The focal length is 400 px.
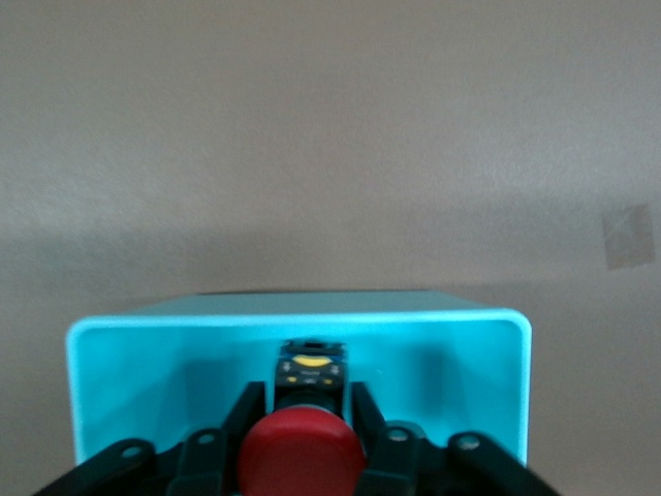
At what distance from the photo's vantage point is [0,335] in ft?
0.625

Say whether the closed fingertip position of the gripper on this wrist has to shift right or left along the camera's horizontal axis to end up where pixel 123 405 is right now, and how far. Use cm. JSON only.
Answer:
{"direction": "left", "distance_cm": 6.5}

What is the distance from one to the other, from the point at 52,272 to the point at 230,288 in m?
0.085

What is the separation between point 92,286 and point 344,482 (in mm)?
149

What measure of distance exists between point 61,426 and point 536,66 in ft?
0.940

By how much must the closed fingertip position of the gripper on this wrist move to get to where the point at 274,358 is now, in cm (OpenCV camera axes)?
(-1.8, -1.1, 2.8)

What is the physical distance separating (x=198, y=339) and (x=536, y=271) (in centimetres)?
16.6

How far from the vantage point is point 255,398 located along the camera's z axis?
0.147m

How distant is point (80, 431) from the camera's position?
120 millimetres

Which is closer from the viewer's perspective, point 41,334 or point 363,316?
point 363,316

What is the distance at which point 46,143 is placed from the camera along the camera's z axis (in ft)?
0.602

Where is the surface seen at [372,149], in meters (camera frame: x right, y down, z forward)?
(0.018, -0.048, 0.187)

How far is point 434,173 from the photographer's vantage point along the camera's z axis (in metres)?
0.188

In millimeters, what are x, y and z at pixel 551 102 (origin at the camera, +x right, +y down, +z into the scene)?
(102, -71, 187)

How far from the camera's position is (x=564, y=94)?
0.187 metres

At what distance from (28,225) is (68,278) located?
31 millimetres

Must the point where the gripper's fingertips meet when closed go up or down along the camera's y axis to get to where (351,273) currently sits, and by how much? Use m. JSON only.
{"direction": "up", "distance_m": 0.052}

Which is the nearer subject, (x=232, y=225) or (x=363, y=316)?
(x=363, y=316)

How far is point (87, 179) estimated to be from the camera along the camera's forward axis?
185mm

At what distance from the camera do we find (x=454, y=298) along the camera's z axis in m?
0.170

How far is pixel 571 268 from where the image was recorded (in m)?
0.194

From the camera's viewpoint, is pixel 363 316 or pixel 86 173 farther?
pixel 86 173

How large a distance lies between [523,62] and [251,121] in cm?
12.9

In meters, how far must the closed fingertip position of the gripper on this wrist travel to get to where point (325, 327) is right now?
0.039

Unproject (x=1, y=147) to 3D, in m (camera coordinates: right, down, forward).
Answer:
(-0.153, -0.049, 0.183)
